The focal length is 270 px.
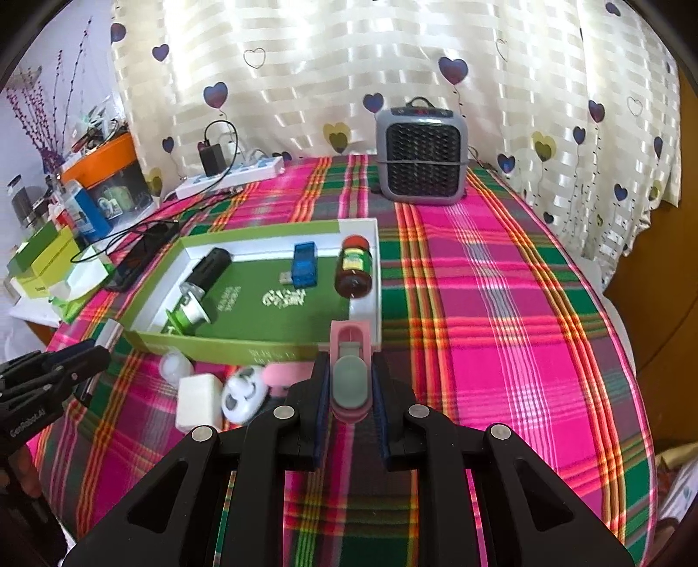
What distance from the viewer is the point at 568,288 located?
208 millimetres

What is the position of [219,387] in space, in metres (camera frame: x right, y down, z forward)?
(-0.090, 0.067, 0.165)

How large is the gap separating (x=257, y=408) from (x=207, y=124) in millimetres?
632

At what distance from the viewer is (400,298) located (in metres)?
0.224

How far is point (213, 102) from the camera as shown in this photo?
1.425ft

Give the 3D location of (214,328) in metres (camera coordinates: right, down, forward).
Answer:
(-0.117, 0.032, 0.217)

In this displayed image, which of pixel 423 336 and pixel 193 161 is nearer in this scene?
pixel 423 336

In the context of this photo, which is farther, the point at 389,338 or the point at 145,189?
the point at 145,189

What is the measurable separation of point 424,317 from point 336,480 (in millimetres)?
137

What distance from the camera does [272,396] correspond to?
16.6cm

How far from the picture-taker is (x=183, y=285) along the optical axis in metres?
0.236

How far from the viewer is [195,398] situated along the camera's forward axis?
15.1cm

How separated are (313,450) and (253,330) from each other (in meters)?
0.163

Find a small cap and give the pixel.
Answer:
[174, 366]

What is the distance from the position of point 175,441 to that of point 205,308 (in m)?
0.132

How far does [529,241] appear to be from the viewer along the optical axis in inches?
10.53

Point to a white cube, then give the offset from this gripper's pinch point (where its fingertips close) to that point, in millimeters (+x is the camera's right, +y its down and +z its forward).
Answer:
[199,401], offset (-100, 36, 21)

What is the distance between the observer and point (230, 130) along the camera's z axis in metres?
0.495

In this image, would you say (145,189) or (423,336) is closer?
(423,336)

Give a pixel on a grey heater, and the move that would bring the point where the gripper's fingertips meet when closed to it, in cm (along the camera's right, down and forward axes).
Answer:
(421,152), offset (8.9, -20.6, 15.7)
